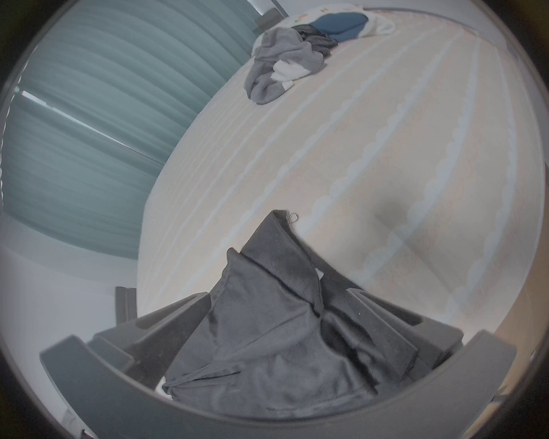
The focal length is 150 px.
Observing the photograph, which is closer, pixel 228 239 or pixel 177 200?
pixel 228 239

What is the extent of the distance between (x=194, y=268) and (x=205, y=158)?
312mm

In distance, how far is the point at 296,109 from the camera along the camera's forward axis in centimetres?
22.5

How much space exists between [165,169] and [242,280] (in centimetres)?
113.5

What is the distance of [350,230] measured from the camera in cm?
13.0

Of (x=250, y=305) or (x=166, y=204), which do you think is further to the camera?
(x=166, y=204)

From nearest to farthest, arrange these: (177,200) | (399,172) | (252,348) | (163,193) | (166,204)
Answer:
(399,172) → (252,348) → (177,200) → (166,204) → (163,193)

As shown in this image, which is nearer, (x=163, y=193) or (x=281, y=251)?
(x=281, y=251)

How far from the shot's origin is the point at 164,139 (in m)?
1.045

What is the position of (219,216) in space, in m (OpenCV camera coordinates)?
(-0.099, -0.005, 0.257)

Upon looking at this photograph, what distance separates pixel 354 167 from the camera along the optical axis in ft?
0.469

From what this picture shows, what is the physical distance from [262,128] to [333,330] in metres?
0.324

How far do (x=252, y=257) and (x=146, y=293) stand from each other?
0.668 metres

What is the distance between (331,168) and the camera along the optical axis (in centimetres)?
15.9

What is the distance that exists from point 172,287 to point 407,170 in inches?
19.15

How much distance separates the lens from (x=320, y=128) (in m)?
0.183

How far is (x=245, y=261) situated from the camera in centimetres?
18.0

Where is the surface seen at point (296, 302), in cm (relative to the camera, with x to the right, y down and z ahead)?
(2.2, 8.2, 13.4)

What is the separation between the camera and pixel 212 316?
0.603 feet

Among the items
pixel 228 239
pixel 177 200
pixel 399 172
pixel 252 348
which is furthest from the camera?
pixel 177 200

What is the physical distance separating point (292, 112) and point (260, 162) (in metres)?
0.112

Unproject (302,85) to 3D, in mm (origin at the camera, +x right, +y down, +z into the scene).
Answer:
(59, -276, 238)

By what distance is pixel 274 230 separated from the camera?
0.510 feet
